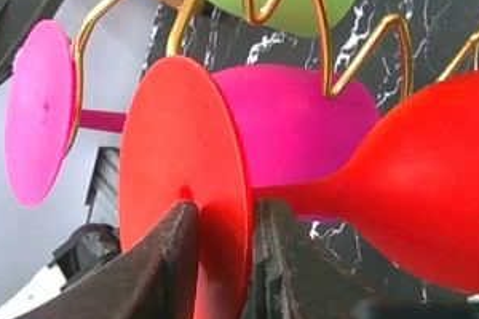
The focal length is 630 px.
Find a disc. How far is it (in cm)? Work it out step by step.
Location: (42, 94)
Edge pixels: (30, 205), (52, 21)
Size in the image = √((52 − 30)² + (205 − 21)²) = 185 px
Physical size ≈ 7.4 cm
Depth = focal length × physical size / size in the image = 630 × 7.4 / 185 = 25.2 cm
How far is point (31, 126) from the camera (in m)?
0.262
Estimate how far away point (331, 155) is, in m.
0.300
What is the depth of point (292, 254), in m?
0.103
